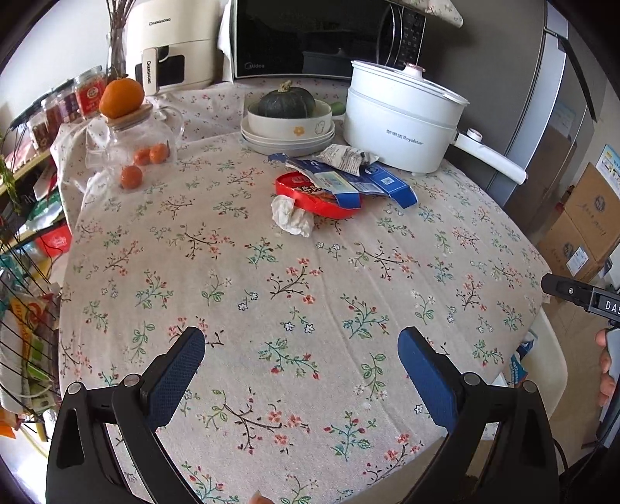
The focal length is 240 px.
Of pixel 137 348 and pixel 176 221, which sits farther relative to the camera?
pixel 176 221

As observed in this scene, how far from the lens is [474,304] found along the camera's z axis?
9.12 inches

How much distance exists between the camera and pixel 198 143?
41.0 cm

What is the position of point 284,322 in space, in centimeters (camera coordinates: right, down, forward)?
(-1.7, 5.4, 20.8)

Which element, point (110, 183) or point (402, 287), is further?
point (110, 183)

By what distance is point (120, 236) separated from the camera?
0.822ft

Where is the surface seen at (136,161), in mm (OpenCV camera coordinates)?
(-313, -188, 337)

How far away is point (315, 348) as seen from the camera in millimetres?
196

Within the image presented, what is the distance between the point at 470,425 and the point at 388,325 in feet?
0.574

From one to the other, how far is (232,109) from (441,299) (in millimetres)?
543

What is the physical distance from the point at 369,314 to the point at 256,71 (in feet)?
1.607

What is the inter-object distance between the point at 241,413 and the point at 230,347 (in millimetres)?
58

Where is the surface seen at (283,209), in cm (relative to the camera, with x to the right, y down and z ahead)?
(-2.1, -5.5, 24.8)

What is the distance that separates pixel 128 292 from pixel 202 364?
12.2 centimetres

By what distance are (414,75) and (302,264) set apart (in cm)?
40.1

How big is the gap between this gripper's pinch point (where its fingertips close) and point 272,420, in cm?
9.5

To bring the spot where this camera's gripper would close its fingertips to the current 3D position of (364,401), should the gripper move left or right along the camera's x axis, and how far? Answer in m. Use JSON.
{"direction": "right", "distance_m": 0.051}

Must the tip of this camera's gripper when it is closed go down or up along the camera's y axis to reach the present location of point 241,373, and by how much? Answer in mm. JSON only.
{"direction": "down", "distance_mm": 57}

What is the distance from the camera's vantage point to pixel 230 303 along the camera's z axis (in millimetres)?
215

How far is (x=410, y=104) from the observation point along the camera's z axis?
0.282m

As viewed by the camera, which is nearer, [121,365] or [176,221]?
[121,365]

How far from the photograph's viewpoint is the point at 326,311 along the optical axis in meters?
0.219

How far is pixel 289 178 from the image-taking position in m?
0.311

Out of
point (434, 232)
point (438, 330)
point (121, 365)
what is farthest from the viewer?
point (434, 232)

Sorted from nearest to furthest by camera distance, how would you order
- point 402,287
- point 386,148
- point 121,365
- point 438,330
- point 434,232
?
point 121,365 → point 438,330 → point 402,287 → point 434,232 → point 386,148

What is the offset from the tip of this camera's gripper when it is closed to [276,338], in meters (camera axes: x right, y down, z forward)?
(-0.023, 0.032, 0.068)

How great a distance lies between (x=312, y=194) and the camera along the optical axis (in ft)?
0.923
